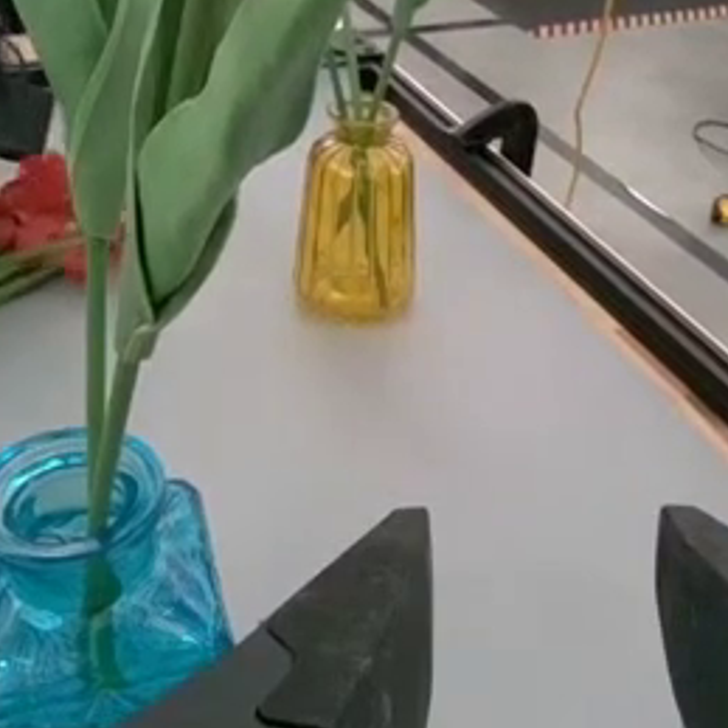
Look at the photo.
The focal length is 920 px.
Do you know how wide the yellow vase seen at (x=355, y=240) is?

58 millimeters or so.

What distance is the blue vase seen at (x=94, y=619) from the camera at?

Approximately 230 millimeters.

